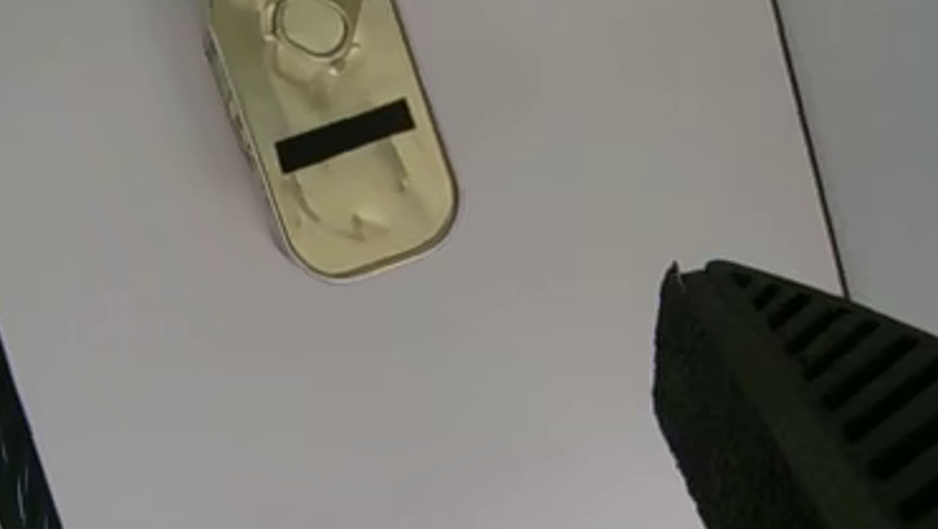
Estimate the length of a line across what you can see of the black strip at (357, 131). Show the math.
Actual size ≈ 4.1 cm
Opposite edges: (281, 159), (410, 113)
Size in the image = √((410 - 281)² + (159 - 113)²) = 137 px
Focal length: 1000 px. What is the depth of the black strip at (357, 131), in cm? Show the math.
Depth = focal length × actual size / size in the image = 1000 × 4.1 / 137 = 29.9 cm
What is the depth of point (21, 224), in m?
0.320
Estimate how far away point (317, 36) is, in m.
0.295
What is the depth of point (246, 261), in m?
0.336
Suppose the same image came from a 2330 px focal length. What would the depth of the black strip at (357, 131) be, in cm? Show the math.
Depth = focal length × actual size / size in the image = 2330 × 4.1 / 137 = 69.7 cm
